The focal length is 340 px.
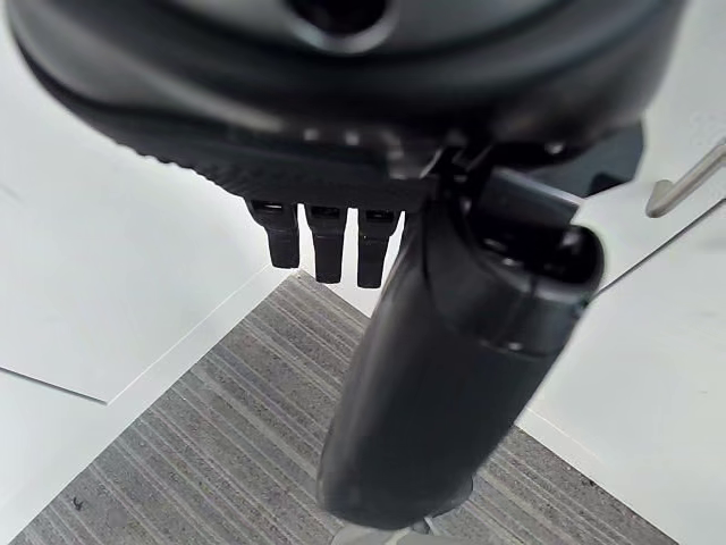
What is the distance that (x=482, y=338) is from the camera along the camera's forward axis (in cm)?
5.1

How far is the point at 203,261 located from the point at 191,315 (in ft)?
0.36

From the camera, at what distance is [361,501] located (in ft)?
0.26

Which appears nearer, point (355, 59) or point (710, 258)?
point (355, 59)

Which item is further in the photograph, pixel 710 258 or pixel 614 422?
pixel 614 422

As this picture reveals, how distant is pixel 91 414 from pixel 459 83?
692 mm

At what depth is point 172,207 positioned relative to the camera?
43.8 centimetres

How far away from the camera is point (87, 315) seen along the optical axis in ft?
1.38

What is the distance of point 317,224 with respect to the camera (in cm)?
11.3

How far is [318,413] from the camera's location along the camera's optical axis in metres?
0.66

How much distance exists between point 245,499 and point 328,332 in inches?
12.85

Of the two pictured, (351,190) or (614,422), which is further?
(614,422)

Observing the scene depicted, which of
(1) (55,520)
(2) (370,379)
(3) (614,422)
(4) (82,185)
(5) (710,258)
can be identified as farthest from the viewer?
(1) (55,520)

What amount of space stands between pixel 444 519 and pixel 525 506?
14.8 centimetres

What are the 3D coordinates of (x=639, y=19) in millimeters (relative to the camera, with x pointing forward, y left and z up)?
(41, -32, 32)

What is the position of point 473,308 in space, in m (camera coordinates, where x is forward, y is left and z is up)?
(0.050, -0.014, -0.003)

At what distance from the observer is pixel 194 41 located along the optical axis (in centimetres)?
4.5

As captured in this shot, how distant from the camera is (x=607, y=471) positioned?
0.57 metres

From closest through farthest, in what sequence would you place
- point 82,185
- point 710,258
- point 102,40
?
point 102,40 < point 710,258 < point 82,185

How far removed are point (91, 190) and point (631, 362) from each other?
1.836 ft

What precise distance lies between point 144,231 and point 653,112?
49.3 centimetres

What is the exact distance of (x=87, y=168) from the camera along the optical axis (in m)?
0.33

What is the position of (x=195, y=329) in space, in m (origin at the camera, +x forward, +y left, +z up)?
(0.625, 0.328, -0.081)
